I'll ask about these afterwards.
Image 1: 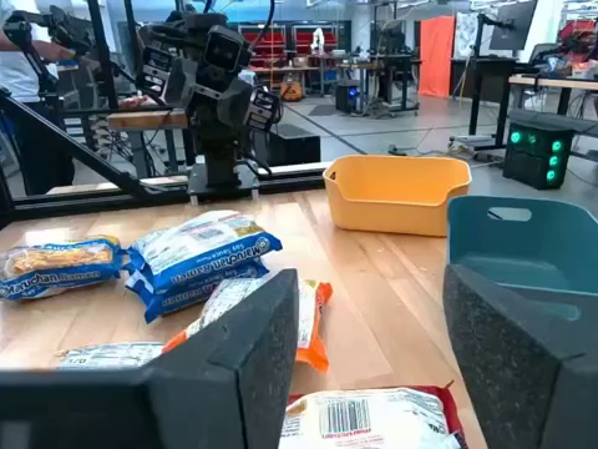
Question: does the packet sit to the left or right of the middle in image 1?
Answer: Left.

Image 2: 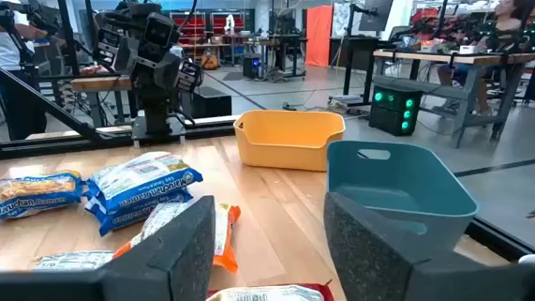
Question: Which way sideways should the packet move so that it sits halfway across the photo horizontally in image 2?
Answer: Right.

